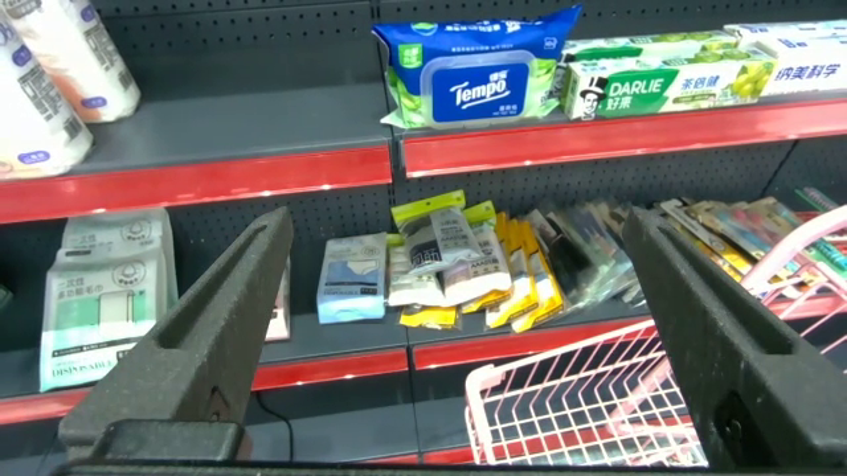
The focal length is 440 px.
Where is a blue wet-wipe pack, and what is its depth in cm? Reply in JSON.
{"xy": [471, 68], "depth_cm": 41.0}
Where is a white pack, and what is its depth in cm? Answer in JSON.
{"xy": [60, 27], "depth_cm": 43.0}
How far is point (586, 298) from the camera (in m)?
0.75
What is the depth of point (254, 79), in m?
0.57
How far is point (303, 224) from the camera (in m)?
0.89
